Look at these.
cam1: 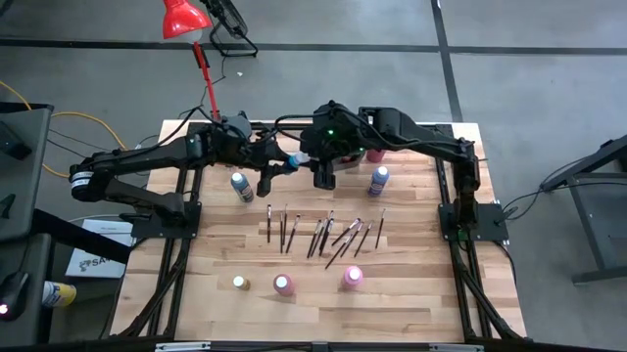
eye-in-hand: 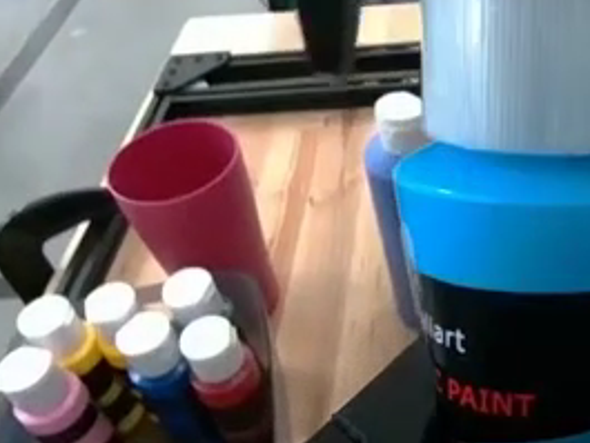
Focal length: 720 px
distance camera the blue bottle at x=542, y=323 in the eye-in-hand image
68 mm

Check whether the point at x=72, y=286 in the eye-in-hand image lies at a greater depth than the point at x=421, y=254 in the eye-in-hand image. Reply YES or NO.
YES

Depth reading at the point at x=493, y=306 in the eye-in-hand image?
70 mm

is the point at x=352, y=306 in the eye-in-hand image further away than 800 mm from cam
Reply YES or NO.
NO

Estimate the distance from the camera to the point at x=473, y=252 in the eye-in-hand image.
69 mm

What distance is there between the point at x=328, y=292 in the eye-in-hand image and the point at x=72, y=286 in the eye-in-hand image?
183 mm

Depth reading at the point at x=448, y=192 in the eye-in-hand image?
69 mm

